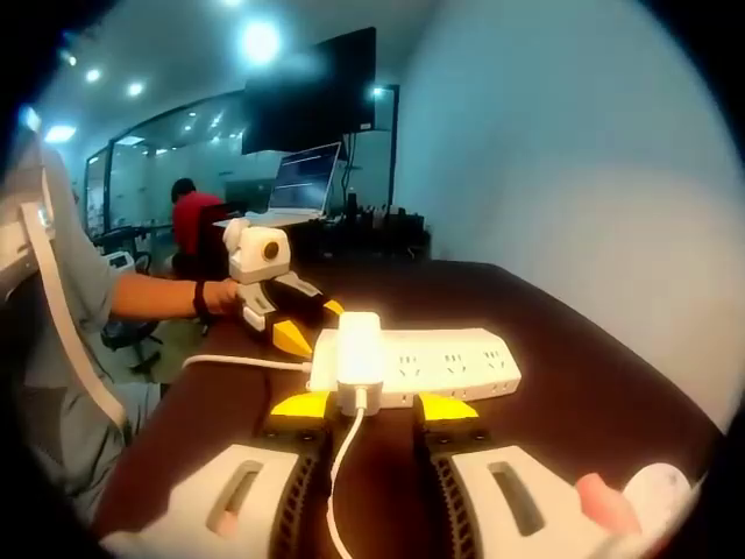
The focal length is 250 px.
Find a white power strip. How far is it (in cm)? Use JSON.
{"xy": [467, 366], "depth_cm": 21.3}
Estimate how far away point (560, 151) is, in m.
0.424
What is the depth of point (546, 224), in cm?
52.2
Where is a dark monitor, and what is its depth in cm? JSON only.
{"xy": [311, 98], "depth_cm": 60.2}
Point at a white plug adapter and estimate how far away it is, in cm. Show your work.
Location: (361, 360)
Endpoints: (336, 363), (383, 363)
Size in pixels = 383 - 336 = 47 px
Actual size ≈ 2.9 cm
Depth = focal length · actual size / size in pixels = 250 · 2.9 / 47 = 15.4 cm
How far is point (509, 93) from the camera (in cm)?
55.4
